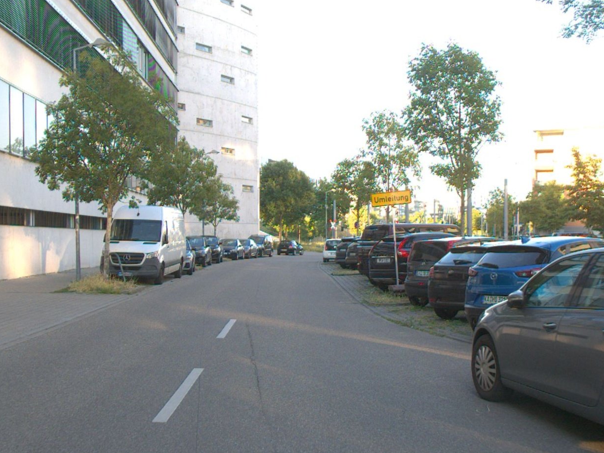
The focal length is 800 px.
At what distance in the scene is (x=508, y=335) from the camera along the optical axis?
737 cm

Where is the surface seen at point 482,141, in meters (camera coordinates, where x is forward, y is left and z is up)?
(22.33, -5.03, 2.27)

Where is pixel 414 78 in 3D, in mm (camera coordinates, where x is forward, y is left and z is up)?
(21771, -3039, 3826)

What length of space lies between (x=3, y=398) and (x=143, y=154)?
1489 centimetres

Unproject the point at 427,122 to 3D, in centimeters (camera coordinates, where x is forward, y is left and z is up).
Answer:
(2177, -341, 270)

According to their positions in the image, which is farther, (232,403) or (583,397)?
(232,403)

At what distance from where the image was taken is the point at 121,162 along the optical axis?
22.0 meters

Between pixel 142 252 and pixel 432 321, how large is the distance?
12762mm

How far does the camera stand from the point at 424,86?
21899 millimetres

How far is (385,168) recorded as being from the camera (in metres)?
35.6

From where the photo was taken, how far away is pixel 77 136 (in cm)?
2200

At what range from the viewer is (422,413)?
23.2 feet

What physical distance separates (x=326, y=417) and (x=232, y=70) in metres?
69.2

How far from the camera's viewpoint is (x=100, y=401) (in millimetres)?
7492

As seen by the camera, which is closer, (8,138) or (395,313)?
(395,313)

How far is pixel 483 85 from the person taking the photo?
857 inches

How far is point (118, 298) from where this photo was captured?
20184 millimetres

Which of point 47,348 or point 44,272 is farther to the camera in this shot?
point 44,272

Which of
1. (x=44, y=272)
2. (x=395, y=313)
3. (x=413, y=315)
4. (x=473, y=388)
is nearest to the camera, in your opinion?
(x=473, y=388)

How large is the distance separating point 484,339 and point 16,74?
2298cm

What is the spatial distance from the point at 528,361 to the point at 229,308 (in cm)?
1170

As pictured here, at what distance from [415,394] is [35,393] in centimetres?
374

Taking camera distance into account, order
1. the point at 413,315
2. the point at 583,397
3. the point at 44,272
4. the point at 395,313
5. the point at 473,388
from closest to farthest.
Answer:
1. the point at 583,397
2. the point at 473,388
3. the point at 413,315
4. the point at 395,313
5. the point at 44,272
